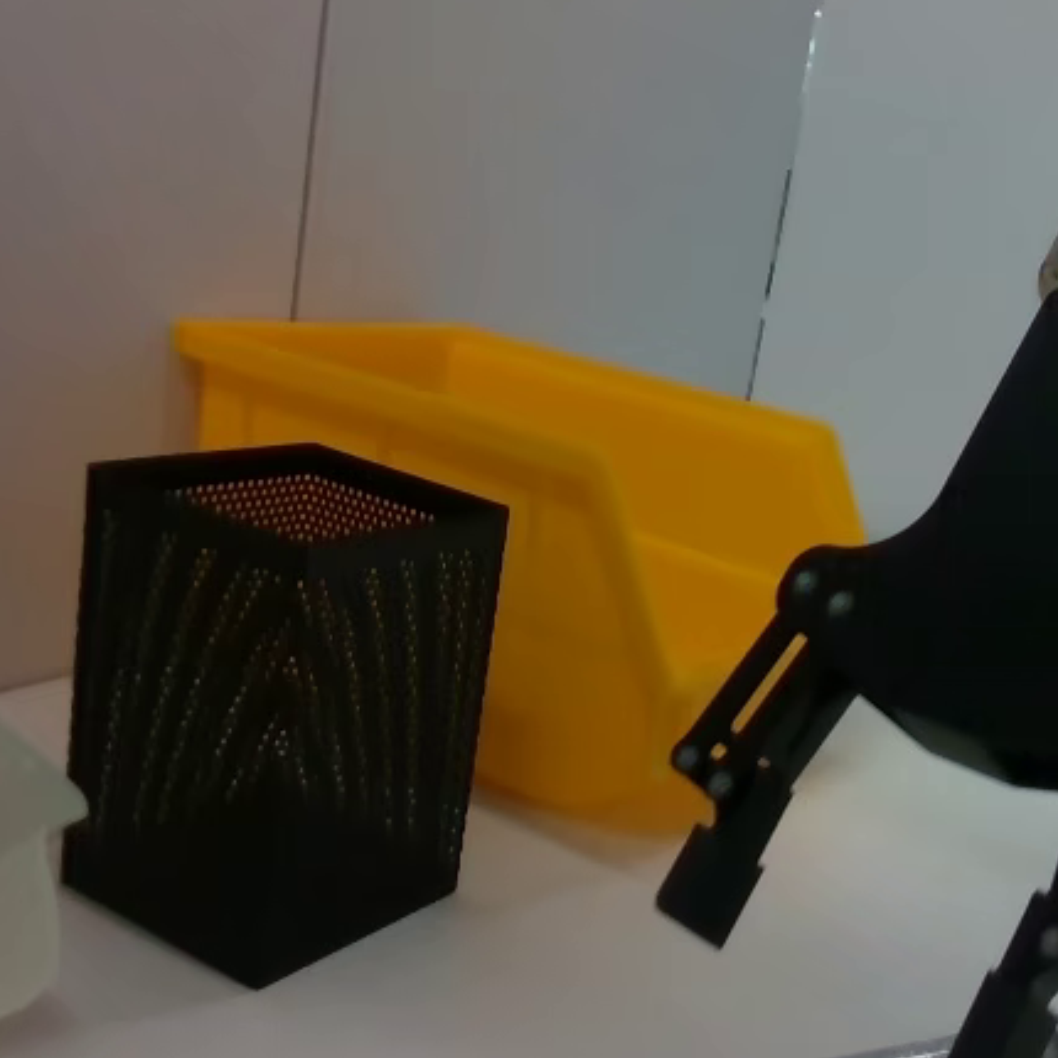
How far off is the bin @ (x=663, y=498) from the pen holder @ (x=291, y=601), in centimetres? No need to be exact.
Approximately 25 centimetres.
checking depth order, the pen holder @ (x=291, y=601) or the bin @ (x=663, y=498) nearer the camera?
The pen holder is the nearer one.
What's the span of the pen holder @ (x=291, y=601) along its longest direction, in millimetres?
It measures roughly 142 millimetres.
